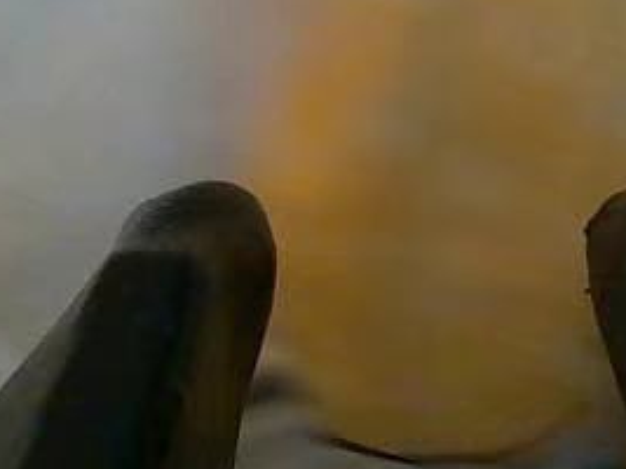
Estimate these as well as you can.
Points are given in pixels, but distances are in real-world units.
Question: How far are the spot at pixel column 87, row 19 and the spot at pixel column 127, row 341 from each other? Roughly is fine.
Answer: around 0.16 m

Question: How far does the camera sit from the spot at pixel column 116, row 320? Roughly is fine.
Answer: around 0.07 m

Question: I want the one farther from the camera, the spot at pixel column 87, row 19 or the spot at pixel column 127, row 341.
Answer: the spot at pixel column 87, row 19

